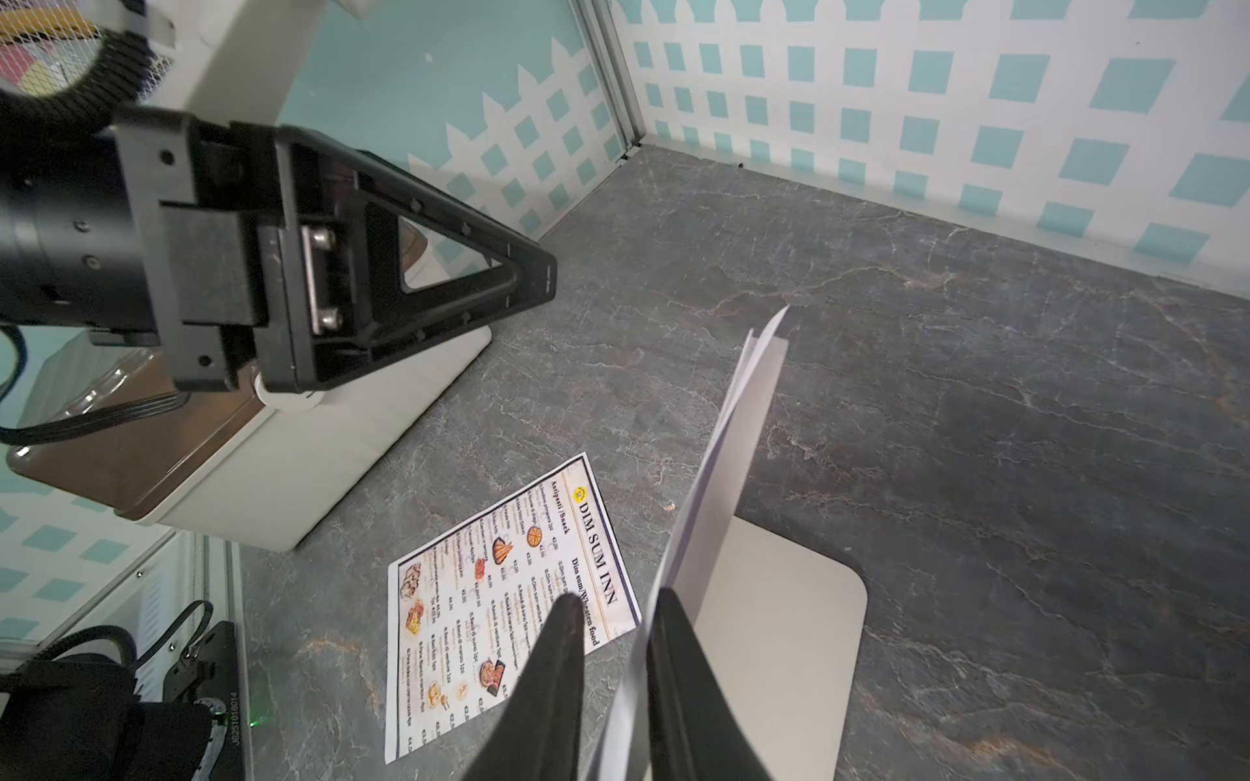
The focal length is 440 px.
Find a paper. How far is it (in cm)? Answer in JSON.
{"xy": [475, 589], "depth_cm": 36.1}
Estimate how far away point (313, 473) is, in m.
0.430
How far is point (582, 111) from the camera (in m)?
0.645
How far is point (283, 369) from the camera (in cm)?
12.0
